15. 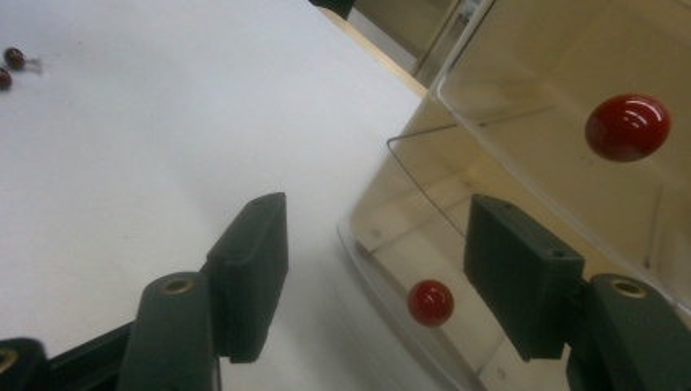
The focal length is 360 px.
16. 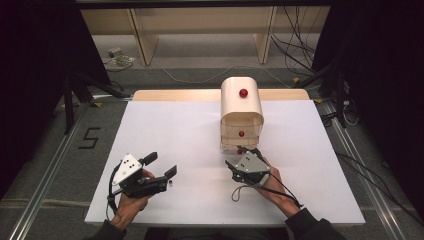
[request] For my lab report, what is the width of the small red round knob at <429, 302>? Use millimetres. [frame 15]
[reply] Approx. 17 millimeters.
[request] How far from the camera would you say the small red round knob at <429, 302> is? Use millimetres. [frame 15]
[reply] Approx. 133 millimeters.
